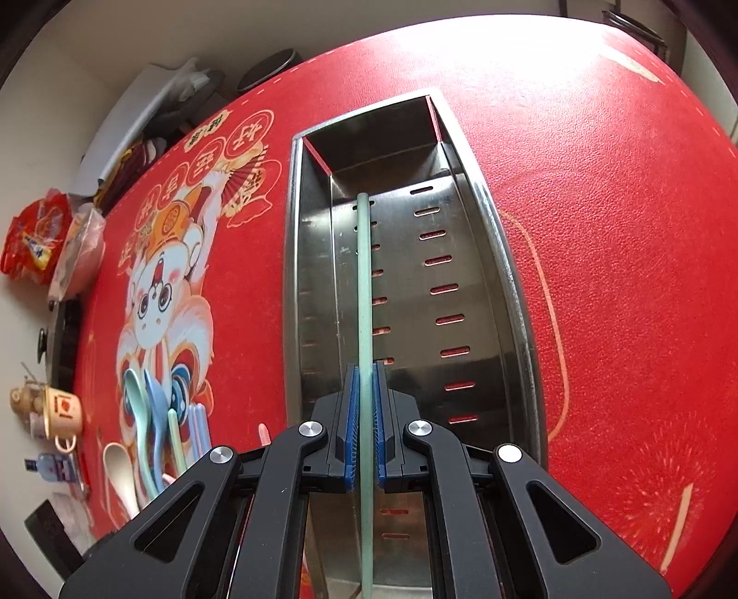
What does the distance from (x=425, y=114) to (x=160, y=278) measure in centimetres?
28.8

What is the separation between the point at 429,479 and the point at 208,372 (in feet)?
0.59

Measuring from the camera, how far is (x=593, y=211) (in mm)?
117

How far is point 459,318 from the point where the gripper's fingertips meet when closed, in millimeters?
55

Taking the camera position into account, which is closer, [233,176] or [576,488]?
[576,488]

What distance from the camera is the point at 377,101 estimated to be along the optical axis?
0.20 metres

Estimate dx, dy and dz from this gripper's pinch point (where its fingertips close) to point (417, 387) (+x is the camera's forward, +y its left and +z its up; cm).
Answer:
(0.2, -2.4, -0.2)

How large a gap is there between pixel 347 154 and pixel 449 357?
0.14 meters

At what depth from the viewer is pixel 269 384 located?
0.16 m

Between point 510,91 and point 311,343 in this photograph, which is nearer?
point 311,343

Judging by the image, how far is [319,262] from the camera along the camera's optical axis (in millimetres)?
148

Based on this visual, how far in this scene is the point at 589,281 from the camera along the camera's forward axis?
4.38 inches

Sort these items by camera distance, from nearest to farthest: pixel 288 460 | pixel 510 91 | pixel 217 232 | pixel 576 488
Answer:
pixel 288 460 → pixel 576 488 → pixel 510 91 → pixel 217 232

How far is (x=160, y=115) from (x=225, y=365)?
94.8cm

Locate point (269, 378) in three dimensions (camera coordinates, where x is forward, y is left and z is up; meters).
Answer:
(0.163, 0.057, -0.044)

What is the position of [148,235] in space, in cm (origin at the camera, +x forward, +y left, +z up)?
(29.3, 28.6, 9.4)

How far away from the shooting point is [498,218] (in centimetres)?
9.8

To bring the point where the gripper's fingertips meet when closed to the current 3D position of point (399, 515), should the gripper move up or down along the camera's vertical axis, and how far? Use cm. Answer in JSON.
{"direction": "down", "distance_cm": 6.8}

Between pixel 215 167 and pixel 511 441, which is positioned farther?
pixel 215 167

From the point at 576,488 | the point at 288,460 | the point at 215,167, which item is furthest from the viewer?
the point at 215,167

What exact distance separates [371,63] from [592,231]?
0.895 feet

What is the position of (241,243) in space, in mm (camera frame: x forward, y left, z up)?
(205, 96, 50)

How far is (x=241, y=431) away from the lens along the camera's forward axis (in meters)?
0.16

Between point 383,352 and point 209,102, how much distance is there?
3.827ft

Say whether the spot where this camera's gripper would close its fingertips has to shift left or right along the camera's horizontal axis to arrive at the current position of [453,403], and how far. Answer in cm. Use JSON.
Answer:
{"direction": "right", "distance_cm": 4.1}

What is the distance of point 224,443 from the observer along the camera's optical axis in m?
0.16

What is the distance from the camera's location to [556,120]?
137 mm
